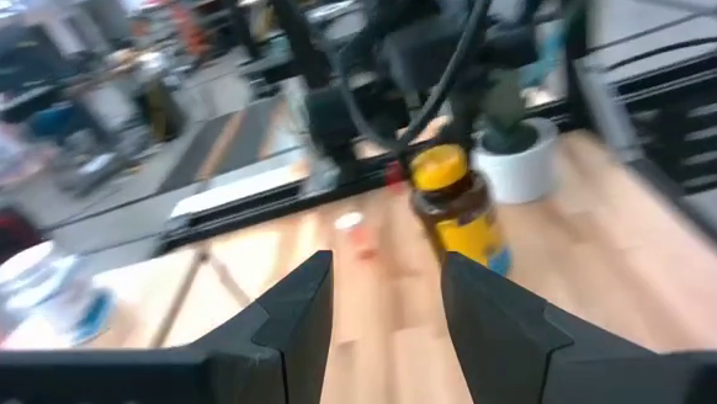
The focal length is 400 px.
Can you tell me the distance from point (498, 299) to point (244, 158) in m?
3.26

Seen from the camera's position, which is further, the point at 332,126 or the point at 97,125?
the point at 97,125

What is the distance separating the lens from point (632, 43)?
236.6 cm

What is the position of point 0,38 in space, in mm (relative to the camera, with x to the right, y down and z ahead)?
(-3055, -1393, 3309)

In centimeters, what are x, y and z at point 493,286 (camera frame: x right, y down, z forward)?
(2.8, 1.7, 8.3)

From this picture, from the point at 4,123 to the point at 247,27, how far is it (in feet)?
12.75

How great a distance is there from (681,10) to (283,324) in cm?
335.6

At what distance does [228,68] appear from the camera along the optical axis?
4.91 m

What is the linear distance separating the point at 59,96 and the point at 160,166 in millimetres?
1164

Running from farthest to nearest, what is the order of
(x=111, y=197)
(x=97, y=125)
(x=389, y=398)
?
(x=97, y=125), (x=111, y=197), (x=389, y=398)

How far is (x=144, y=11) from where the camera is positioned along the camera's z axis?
166.26 inches

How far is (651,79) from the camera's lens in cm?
58.9

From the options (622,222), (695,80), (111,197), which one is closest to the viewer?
(622,222)

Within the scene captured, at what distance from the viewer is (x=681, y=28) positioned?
2.29 m

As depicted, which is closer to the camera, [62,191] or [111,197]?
[111,197]

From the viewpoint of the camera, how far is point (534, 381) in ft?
0.20

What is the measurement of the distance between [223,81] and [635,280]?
514.1 cm

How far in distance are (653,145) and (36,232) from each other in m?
4.03

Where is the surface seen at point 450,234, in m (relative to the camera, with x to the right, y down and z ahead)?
(0.082, 0.029, 0.357)

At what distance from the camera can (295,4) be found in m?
0.51

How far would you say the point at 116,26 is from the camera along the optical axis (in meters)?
4.15

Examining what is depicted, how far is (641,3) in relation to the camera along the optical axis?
9.027ft

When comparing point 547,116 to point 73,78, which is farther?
point 73,78
